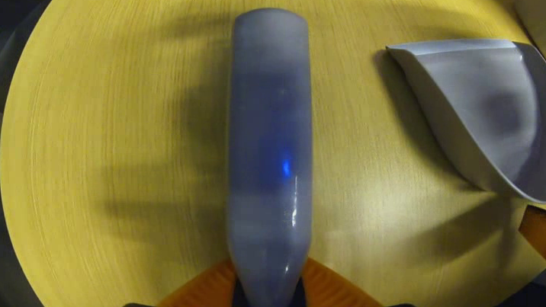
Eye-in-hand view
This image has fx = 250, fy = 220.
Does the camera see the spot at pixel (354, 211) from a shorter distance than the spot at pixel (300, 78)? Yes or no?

no

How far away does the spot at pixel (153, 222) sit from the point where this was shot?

About 0.144 meters.

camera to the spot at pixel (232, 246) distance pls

It's roughly 0.102 meters from the lens.

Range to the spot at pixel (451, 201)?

Looks like 0.150 meters.

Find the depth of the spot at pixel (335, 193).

Approximately 0.150 meters.

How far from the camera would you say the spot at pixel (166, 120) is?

About 0.150 meters from the camera.

